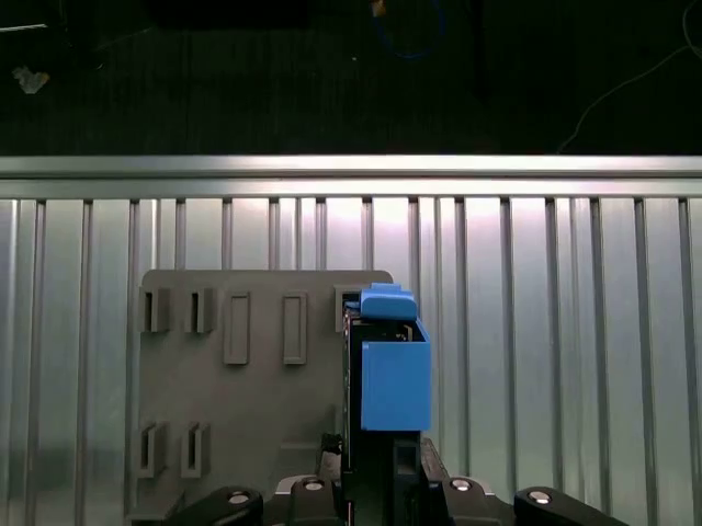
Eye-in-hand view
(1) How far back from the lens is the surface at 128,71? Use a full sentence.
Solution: The scene depth at the surface at 128,71 is 45.4 inches.
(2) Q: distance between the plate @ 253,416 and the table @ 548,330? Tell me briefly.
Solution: Straight-line distance, the plate @ 253,416 to the table @ 548,330: 10.1 inches.
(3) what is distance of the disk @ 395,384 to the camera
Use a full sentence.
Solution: The estimated depth of the disk @ 395,384 from the camera is 4.7 inches.
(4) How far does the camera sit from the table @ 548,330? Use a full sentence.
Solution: The table @ 548,330 has a depth from the camera of 14.5 inches.
